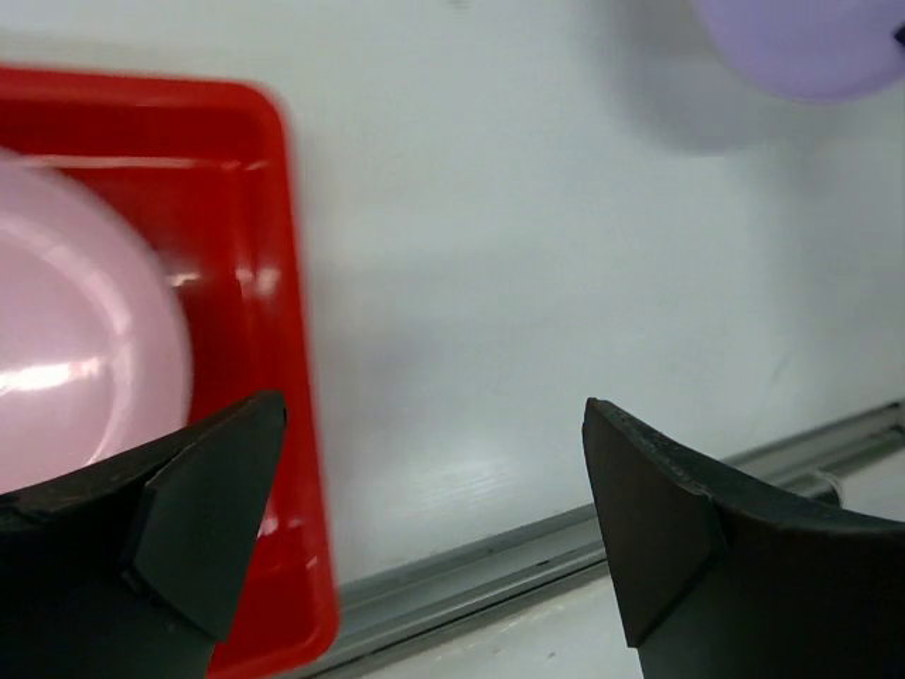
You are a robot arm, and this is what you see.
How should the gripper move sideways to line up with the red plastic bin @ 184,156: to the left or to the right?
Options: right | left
left

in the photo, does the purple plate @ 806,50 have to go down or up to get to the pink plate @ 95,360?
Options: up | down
down

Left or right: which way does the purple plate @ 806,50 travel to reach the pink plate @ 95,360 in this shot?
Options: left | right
left

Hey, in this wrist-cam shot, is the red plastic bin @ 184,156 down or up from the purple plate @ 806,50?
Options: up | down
down

